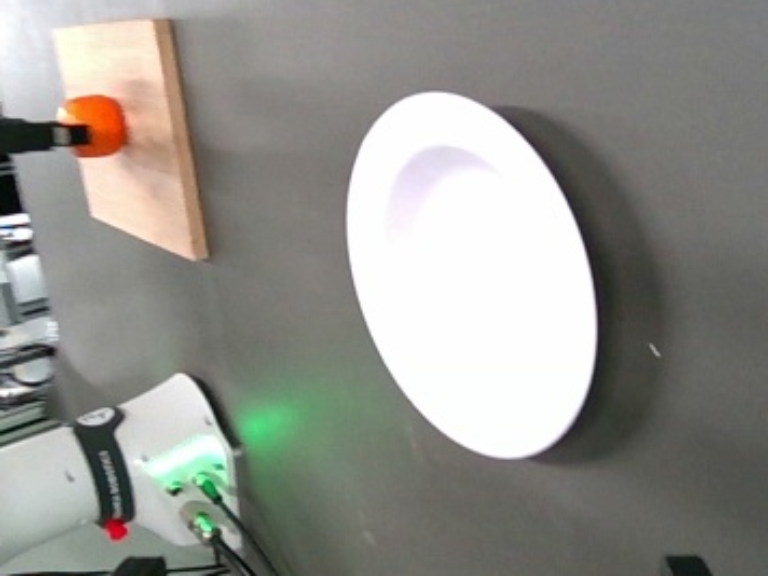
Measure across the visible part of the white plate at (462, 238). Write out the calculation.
True span: about 21.3 cm
Edge pixels: (413, 98), (532, 455)
Apparent span = sqrt((532 - 413)^2 + (455 - 98)^2) = 376 px
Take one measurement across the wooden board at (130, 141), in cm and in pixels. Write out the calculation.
True span: about 23.3 cm
Edge pixels: (111, 25), (147, 240)
Apparent span = sqrt((147 - 111)^2 + (240 - 25)^2) = 218 px
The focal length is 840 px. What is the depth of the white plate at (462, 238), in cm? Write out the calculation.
Distance from the camera = focal length * true span / apparent span = 840 * 21.3 / 376 = 47.6 cm
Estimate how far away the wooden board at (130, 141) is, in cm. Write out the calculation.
Distance from the camera = focal length * true span / apparent span = 840 * 23.3 / 218 = 89.8 cm
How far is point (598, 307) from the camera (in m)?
0.454
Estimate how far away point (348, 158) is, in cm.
60.5
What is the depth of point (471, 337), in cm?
52.2
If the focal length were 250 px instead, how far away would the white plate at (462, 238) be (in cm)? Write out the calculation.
Distance from the camera = focal length * true span / apparent span = 250 * 21.3 / 376 = 14.2 cm
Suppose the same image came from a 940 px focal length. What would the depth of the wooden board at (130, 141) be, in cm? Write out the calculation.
Distance from the camera = focal length * true span / apparent span = 940 * 23.3 / 218 = 100.5 cm
